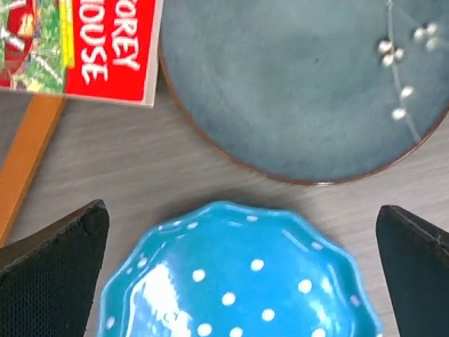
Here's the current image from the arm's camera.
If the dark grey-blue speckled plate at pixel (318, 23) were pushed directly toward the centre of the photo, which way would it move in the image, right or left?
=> Left.
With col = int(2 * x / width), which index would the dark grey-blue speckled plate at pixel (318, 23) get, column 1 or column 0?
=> Column 1.
